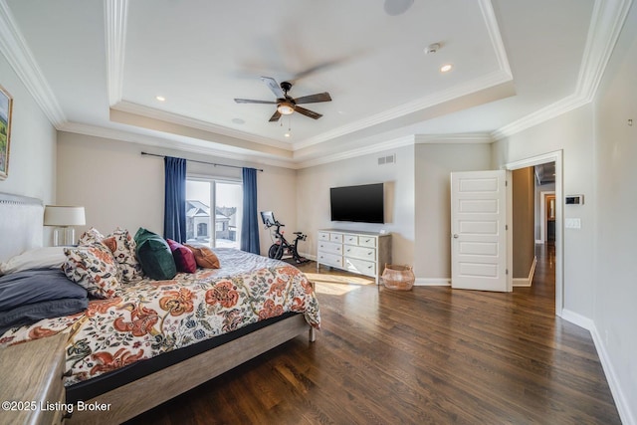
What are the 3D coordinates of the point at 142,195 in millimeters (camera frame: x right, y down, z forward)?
(-3106, -299, 4184)

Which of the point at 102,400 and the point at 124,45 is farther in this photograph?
the point at 124,45

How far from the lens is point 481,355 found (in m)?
2.13

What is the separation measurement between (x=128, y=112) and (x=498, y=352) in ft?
17.9

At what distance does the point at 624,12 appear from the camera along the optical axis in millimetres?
1517

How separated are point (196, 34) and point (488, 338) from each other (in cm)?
403

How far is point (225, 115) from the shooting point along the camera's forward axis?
385 cm

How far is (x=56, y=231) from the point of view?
9.86ft

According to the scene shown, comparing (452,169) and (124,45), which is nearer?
(124,45)

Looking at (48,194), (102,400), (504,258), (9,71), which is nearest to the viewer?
(102,400)

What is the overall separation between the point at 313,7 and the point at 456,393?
3.09 metres

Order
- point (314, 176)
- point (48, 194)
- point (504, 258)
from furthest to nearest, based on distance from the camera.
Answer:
point (314, 176) → point (504, 258) → point (48, 194)

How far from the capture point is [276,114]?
313 centimetres

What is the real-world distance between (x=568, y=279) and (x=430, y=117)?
2.62m

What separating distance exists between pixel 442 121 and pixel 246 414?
12.9ft

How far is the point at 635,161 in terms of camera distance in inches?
58.5

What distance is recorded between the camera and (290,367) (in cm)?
200

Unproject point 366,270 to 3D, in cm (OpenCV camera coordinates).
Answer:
(90, 107, 440)

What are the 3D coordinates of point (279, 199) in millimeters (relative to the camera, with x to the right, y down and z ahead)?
(-1030, -339, 6195)

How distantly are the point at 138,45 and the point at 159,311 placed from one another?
2408mm

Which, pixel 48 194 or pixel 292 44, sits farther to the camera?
pixel 48 194

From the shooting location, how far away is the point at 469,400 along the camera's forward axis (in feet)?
5.42

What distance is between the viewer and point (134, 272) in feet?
6.88
